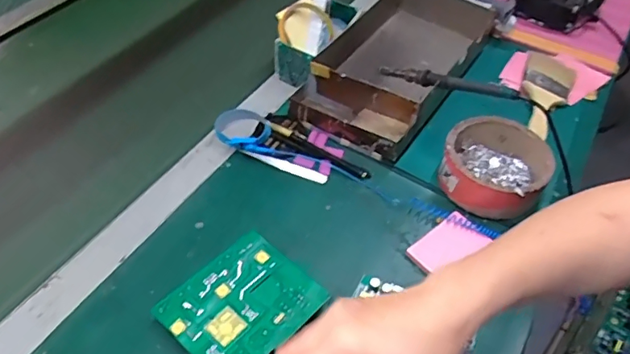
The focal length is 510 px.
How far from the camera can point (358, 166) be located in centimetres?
63.9

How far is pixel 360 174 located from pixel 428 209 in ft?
0.30

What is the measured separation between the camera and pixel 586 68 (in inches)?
31.96

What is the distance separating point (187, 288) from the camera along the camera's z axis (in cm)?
50.2

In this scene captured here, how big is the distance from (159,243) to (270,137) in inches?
7.68

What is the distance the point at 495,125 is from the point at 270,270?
335 mm

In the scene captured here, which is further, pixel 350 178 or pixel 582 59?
pixel 582 59

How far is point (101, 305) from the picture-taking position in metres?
0.51

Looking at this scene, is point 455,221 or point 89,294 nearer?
point 89,294

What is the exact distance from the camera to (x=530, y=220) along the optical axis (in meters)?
0.34

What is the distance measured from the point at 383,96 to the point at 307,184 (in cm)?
14.8

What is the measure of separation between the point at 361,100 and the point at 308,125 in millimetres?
77

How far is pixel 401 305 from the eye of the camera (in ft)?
0.94

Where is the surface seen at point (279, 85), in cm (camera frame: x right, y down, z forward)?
(-5.3, -13.5, 75.0)

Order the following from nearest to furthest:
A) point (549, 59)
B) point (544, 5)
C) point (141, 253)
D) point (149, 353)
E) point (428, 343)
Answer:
1. point (428, 343)
2. point (149, 353)
3. point (141, 253)
4. point (549, 59)
5. point (544, 5)

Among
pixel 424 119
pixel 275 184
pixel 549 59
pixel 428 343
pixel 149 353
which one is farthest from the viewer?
pixel 549 59

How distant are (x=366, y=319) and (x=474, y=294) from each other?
6.4cm

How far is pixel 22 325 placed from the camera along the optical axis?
1.597 feet

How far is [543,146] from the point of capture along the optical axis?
618mm

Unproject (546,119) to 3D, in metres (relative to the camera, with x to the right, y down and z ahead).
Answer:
(0.275, -0.068, 0.605)

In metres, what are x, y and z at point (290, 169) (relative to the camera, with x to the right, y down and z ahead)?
(-0.030, -0.009, 0.630)

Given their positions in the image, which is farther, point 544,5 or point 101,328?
point 544,5

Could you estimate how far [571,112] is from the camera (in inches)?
29.08
